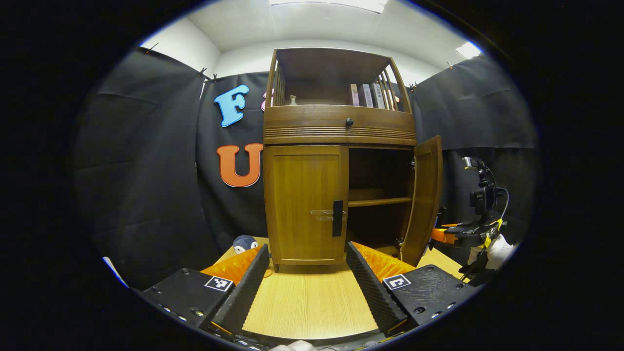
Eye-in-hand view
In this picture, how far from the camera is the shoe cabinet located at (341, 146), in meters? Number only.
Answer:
0.468
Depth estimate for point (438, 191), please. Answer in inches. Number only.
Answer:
12.6
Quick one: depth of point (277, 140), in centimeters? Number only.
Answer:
45.8
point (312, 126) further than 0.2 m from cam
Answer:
yes
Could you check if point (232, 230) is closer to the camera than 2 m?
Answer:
yes
